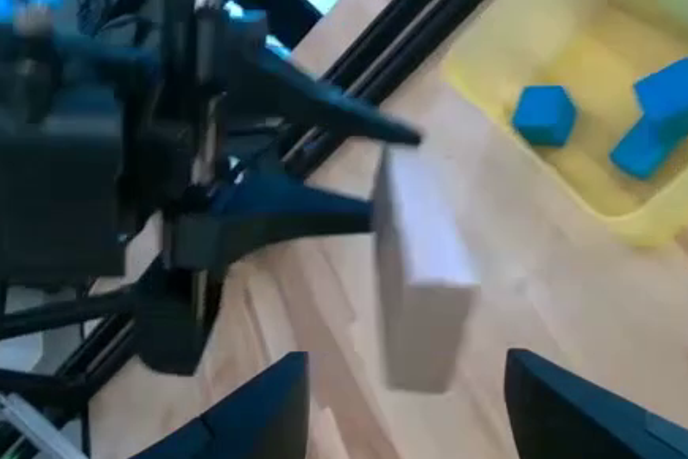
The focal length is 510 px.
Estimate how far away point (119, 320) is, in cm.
64.8
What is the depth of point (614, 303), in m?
0.307
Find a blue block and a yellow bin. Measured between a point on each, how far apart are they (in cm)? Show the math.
Blue block: pixel (546, 108), depth ≈ 33.8 cm
Yellow bin: pixel (584, 43), depth ≈ 37.5 cm
Gap across the image ≈ 7.4 cm
Depth gap = 37.5 - 33.8 = 3.7 cm
Straight-line distance = sqrt(gap across the image^2 + depth gap^2) = sqrt(7.4^2 + 3.7^2) = 8.3 cm
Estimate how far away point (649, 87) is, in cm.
29.6
